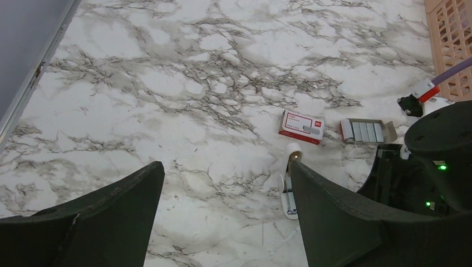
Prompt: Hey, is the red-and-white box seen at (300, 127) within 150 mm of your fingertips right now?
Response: no

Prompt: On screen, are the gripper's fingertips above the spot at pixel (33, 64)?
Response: no

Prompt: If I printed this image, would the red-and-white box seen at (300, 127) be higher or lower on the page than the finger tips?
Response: higher

